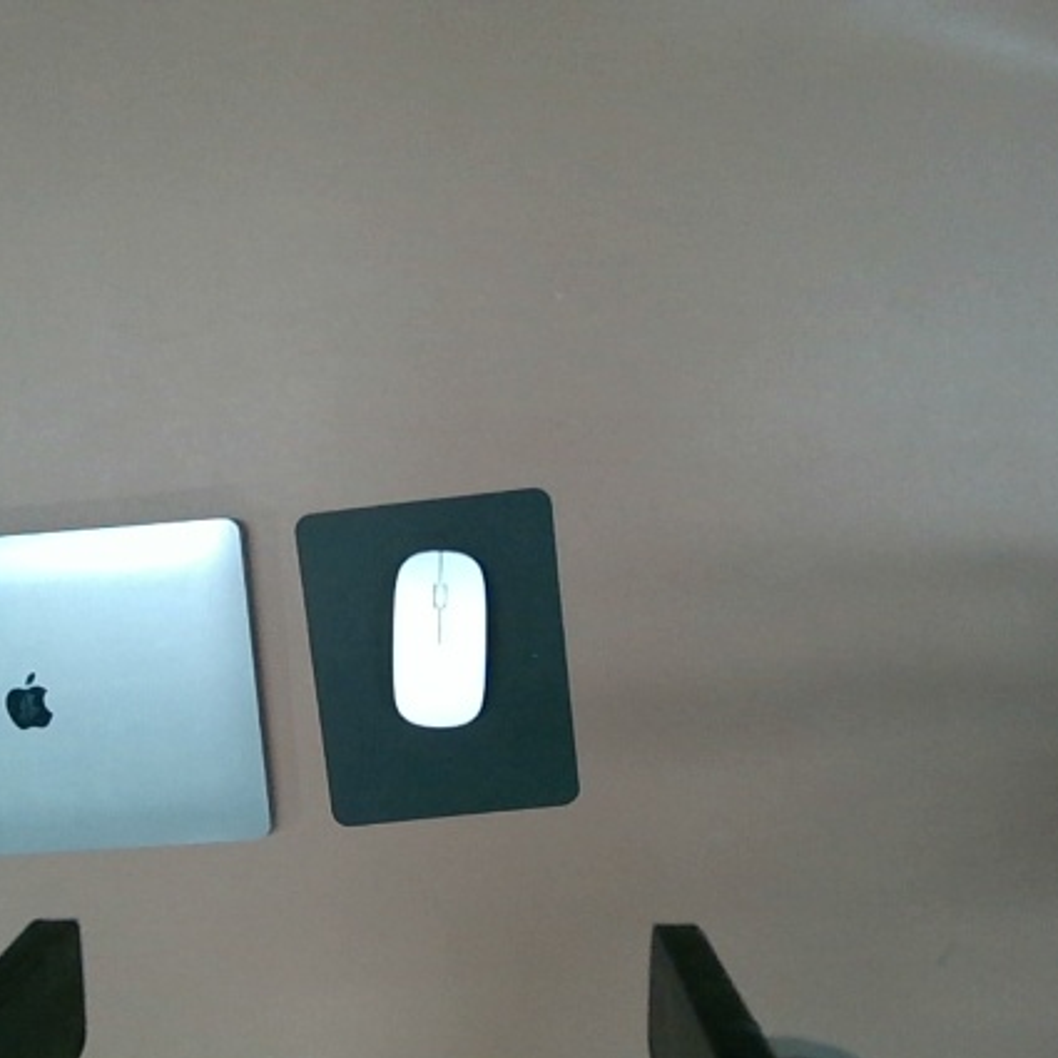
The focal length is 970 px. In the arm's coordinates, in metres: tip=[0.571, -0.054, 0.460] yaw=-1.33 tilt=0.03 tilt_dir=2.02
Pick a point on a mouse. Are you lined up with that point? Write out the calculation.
Mouse: pixel (441, 638)
Where the gripper would land: (428, 640)
Gap right in the picture ≈ 0.008 m
Gap up in the picture ≈ 0.001 m
Picture right, in the arm's axes = (cos(yaw), sin(yaw)) = (cos(-1.33), sin(-1.33)) = (0.238, -0.971)
Picture up, in the arm's axes = (-sin(yaw), cos(yaw)) = (0.971, 0.238)
Move = gap right × picture right + gap up × picture up = 0.008 × (0.238, -0.971) + 0.001 × (0.971, 0.238) = (0.003, -0.008) m
Goal = tip + move = (0.571, -0.054) + (0.003, -0.008) = (0.574, -0.062) m
Distance to move = √(0.003² + (-0.008)²) = 0.009 m
Lined up (within 0.02 m)? 0.009 < 0.02, so yes
